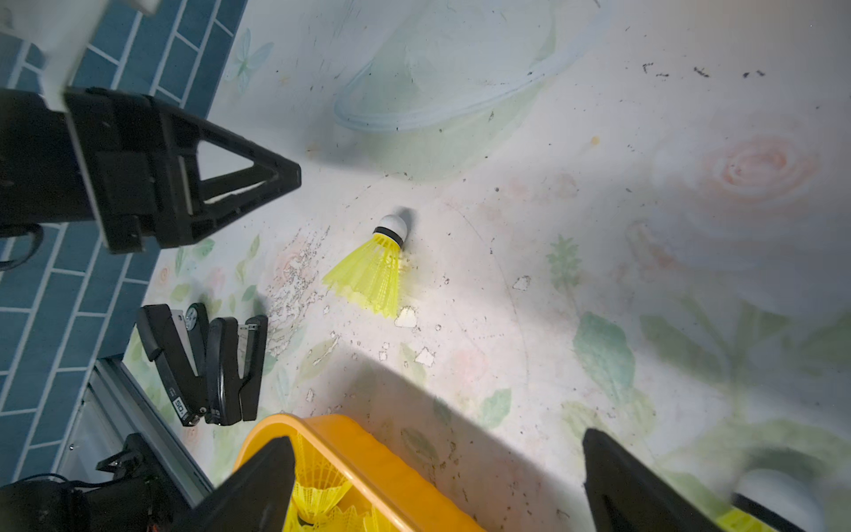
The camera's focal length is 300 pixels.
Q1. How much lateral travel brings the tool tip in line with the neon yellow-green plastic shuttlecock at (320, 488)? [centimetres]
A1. left 7.7

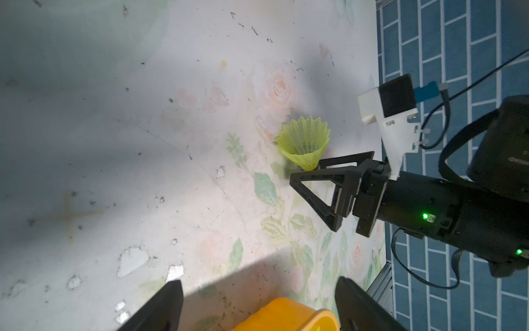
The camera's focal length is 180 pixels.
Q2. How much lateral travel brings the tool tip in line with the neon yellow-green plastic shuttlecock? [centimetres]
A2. right 5.8

